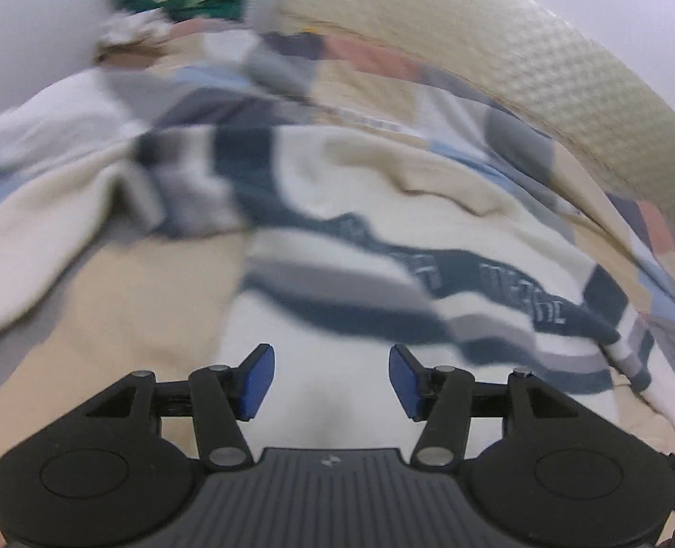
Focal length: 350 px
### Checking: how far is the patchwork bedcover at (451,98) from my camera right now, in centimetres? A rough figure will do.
68 centimetres.

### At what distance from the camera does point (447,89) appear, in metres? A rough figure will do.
About 0.68 metres from the camera.

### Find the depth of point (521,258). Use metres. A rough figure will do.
It's about 0.45 metres away.

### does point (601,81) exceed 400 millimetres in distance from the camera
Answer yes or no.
yes

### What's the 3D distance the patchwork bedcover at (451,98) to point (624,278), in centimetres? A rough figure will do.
roughly 55 centimetres

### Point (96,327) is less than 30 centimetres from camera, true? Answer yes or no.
yes

